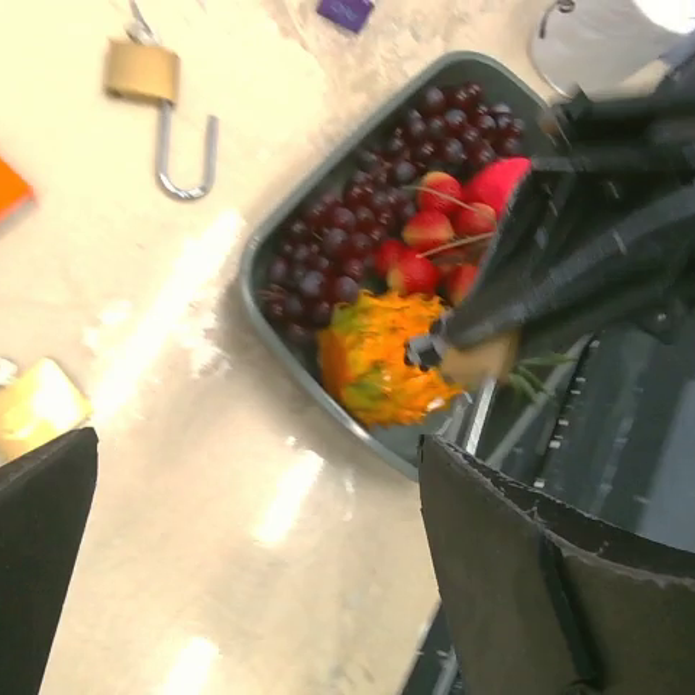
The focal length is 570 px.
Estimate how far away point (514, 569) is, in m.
0.086
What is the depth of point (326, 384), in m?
0.422
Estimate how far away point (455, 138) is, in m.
0.487
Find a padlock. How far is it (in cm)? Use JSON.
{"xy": [142, 71], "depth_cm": 45.6}
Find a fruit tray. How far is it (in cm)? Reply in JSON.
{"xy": [494, 86], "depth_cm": 51.3}
